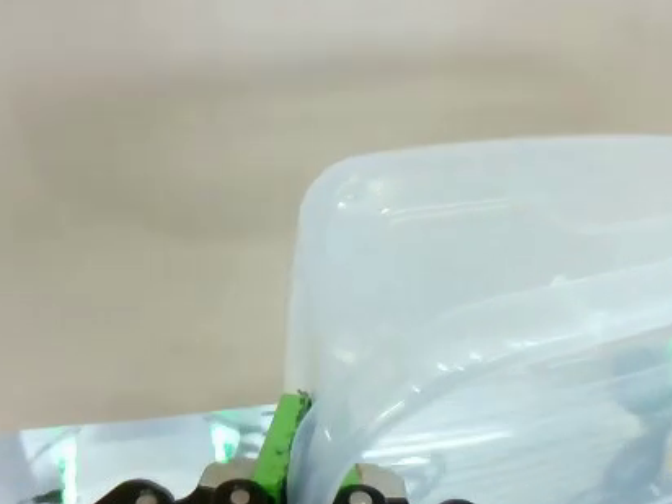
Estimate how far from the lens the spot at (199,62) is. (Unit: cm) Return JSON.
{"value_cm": 27.8}

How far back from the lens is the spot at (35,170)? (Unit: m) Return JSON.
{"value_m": 0.275}

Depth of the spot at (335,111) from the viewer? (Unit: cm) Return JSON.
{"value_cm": 31.3}

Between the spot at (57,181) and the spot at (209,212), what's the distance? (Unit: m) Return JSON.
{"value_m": 0.084}

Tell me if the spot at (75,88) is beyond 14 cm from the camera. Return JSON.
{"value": true}

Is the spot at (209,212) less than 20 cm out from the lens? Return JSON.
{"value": false}

